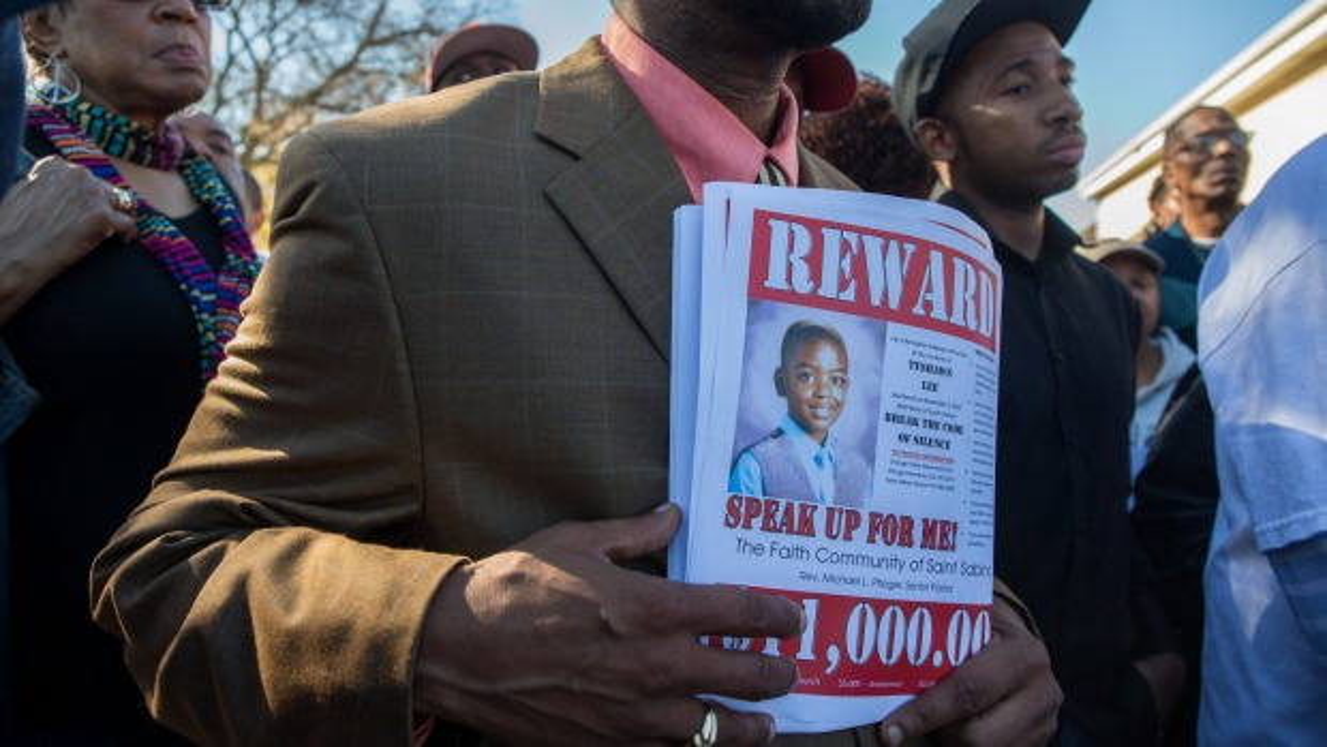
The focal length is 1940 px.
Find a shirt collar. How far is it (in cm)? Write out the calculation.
Pixel: (698, 116)
Opposite edges: (600, 41), (795, 185)
Apparent span = √((795 - 600)² + (185 - 41)²) = 242 px
Real span ≈ 13.6 cm
Depth = focal length · real span / apparent span = 1940 · 13.6 / 242 = 109.0 cm
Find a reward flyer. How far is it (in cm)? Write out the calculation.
Pixel: (837, 433)
Opposite edges: (803, 189), (876, 720)
Apparent span = √((876 - 803)² + (720 - 189)²) = 536 px
Real span ≈ 26.8 cm
Depth = focal length · real span / apparent span = 1940 · 26.8 / 536 = 97.0 cm
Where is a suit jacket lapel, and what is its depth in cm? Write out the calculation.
Pixel: (613, 180)
Opposite edges: (574, 56), (664, 356)
Apparent span = √((664 - 574)² + (356 - 56)²) = 313 px
Real span ≈ 16.7 cm
Depth = focal length · real span / apparent span = 1940 · 16.7 / 313 = 103.5 cm
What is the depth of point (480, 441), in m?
0.970
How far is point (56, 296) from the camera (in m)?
1.311
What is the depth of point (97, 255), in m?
1.349
